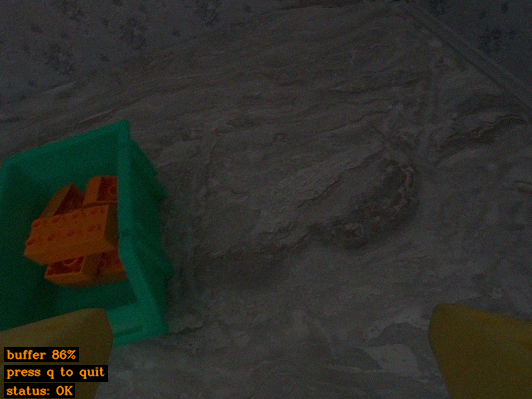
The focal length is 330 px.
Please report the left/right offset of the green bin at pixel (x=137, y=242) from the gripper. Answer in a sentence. The sideways correction needed to align the end effector with the green bin at pixel (x=137, y=242) is 3.5 in to the left.
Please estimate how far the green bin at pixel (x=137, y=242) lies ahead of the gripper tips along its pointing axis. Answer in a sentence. Depth-wise, along the approach, the green bin at pixel (x=137, y=242) lies in front of the fingers by 4.7 in.
